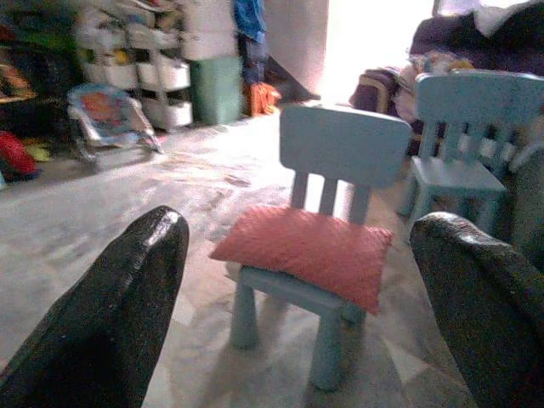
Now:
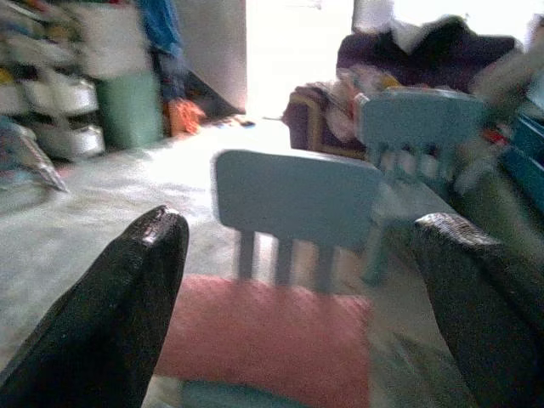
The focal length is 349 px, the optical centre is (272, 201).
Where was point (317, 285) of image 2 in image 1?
[353, 217]
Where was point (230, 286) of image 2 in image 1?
[284, 210]
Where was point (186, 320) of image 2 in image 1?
[248, 226]
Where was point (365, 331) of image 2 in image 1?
[383, 249]
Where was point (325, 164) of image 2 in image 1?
[364, 118]
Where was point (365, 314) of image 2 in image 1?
[387, 240]
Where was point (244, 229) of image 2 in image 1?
[299, 170]
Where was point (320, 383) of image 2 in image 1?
[341, 275]
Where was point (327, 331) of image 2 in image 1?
[353, 244]
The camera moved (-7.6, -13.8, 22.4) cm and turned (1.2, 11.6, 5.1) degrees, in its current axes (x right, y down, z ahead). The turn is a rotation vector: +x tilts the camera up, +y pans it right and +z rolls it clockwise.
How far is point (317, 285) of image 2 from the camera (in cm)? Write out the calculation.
Match in image 1: (353, 217)
Lens distortion: small
Corrected for the turn = (353, 217) rotated by (-1.2, -11.6, -5.1) degrees = (282, 220)
Disparity in y = 220 − 285 = -65 px
Pixels from centre = 220 − 201 = 19 px
Depth = (focal length × move down − pixels from centre × move ahead) / disparity = (349 × (-13.8) − 19 × 22.4) / (-65) = (-4816.2 − 425.6) / (-65) = -5241.8 / (-65) = 80.6 cm
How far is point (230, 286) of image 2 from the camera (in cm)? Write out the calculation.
Match in image 1: (284, 210)
Lens distortion: small
Corrected for the turn = (284, 210) rotated by (-1.2, -11.6, -5.1) degrees = (214, 220)
Disparity in y = 220 − 286 = -66 px
Pixels from centre = 220 − 201 = 19 px
Depth = (focal length × move down − pixels from centre × move ahead) / disparity = (349 × (-13.8) − 19 × 22.4) / (-66) = (-4816.2 − 425.6) / (-66) = -5241.8 / (-66) = 79.4 cm
